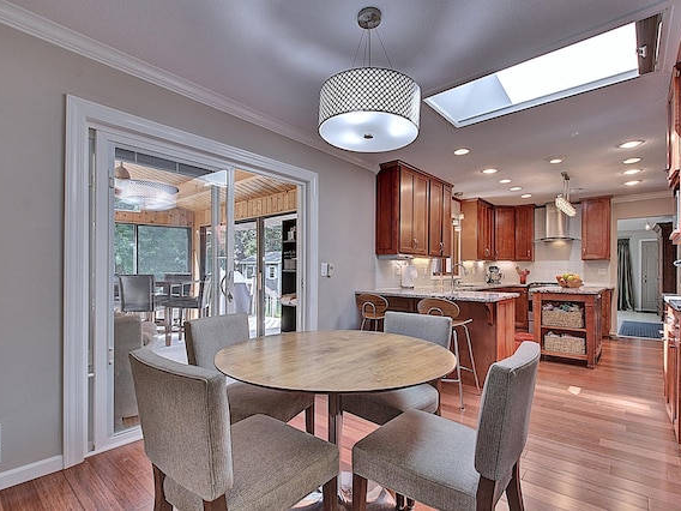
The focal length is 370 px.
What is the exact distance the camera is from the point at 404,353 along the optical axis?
5.55ft

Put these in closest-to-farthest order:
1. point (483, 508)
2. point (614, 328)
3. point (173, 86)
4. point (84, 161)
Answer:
point (483, 508)
point (84, 161)
point (173, 86)
point (614, 328)

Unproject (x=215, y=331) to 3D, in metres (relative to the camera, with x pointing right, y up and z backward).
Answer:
(-0.70, -0.43, -2.06)

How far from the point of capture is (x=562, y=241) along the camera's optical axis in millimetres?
6616

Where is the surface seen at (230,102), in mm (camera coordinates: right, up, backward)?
(-822, 1145, -2749)

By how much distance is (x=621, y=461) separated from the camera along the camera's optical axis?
2.16 meters

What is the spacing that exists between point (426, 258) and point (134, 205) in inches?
144

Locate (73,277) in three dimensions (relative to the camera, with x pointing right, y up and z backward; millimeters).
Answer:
(-1470, -122, -2020)

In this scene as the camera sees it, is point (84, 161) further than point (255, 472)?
Yes

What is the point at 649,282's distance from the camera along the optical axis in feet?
32.9

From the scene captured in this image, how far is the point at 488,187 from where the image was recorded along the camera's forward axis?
551cm

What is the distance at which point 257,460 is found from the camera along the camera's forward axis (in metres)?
1.22

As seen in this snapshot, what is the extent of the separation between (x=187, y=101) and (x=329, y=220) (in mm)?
1651

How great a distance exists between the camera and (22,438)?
187cm

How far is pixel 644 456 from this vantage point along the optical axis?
222cm

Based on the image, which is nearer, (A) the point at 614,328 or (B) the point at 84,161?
(B) the point at 84,161

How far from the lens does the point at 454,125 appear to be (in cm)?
312

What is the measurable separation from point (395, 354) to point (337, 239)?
7.34 feet

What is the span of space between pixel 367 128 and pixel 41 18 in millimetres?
1754

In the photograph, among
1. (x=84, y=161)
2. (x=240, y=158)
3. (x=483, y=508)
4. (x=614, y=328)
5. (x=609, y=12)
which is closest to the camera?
(x=483, y=508)

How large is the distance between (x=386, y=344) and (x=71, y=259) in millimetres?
1774

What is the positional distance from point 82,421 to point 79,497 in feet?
1.36
